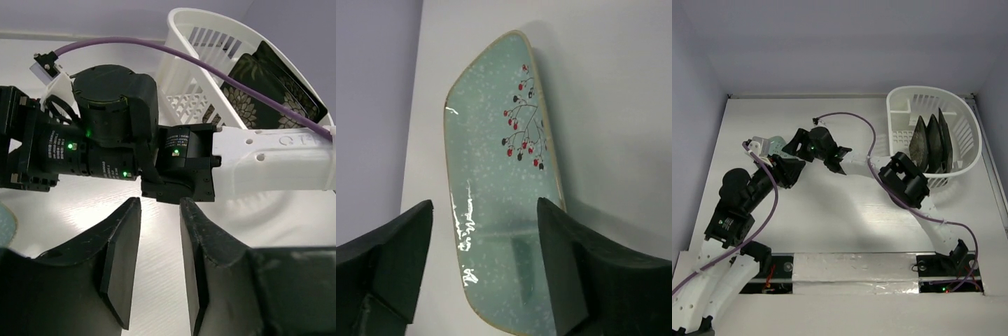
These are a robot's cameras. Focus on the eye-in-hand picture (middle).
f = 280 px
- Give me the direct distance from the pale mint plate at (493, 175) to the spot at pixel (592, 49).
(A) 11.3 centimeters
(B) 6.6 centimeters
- A
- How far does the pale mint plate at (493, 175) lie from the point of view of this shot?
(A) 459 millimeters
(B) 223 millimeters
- B
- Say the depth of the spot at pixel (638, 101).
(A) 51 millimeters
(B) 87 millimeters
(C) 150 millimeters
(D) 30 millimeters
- C
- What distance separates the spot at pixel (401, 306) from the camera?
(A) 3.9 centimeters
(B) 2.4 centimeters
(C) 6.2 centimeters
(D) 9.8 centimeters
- D
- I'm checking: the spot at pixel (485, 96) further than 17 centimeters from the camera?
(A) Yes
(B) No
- A
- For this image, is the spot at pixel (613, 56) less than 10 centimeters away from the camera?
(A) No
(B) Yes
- A
